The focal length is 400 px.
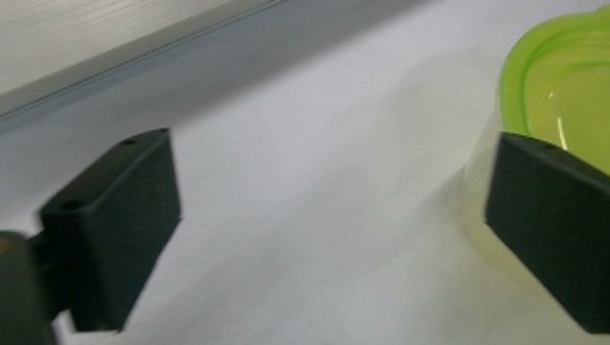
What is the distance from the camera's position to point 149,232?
88 mm

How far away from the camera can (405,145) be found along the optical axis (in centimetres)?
18.3

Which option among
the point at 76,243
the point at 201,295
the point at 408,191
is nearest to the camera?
the point at 76,243

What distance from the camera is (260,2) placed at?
0.200m

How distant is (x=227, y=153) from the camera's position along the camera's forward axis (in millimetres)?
168

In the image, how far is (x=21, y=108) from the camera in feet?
0.521

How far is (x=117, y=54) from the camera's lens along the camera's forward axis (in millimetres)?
170

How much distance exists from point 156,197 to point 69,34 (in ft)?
0.396

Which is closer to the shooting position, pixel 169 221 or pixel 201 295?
pixel 169 221

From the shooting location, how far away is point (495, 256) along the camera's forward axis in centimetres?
16.3

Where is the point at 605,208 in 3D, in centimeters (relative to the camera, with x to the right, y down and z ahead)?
(5.1, 0.6, 6.8)

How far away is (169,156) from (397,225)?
0.099 meters

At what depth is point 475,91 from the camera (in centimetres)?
20.6

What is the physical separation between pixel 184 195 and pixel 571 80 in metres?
0.149

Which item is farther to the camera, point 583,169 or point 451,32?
point 451,32

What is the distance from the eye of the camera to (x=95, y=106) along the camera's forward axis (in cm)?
16.9

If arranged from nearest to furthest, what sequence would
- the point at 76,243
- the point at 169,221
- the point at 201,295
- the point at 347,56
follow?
the point at 76,243 → the point at 169,221 → the point at 201,295 → the point at 347,56

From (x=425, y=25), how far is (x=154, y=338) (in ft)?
0.668

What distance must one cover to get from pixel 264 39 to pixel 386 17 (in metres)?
0.073

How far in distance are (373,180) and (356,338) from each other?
0.209 feet

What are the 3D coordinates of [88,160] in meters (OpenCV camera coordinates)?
(-0.085, -0.005, 0.158)

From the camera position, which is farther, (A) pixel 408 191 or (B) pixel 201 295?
(A) pixel 408 191

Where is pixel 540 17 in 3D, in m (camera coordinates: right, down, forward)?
(0.146, -0.096, 0.245)
